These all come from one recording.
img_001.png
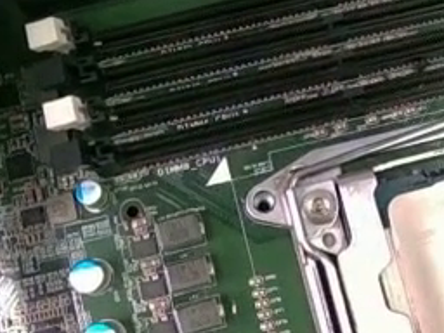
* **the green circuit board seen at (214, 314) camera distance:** 16 centimeters
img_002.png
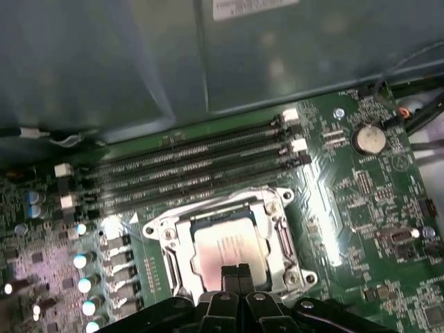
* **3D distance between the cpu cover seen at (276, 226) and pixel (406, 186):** 10 centimeters
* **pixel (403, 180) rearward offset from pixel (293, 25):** 8 centimeters
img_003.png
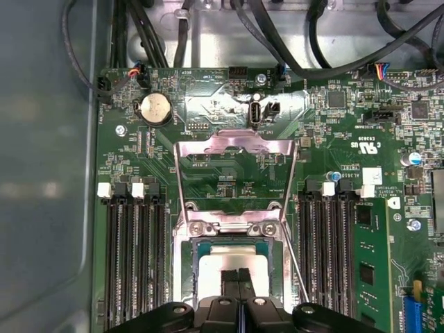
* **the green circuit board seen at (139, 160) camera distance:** 18 centimeters
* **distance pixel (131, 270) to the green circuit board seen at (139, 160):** 7 centimeters
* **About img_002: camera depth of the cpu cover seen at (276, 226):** 18 centimeters
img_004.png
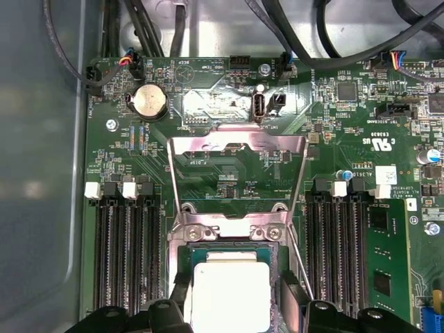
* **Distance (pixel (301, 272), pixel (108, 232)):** 12 centimeters
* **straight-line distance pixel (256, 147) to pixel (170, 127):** 5 centimeters
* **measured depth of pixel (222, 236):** 16 centimeters
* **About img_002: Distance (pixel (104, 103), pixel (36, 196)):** 9 centimeters
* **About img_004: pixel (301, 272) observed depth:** 16 centimeters
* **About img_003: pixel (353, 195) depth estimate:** 17 centimeters
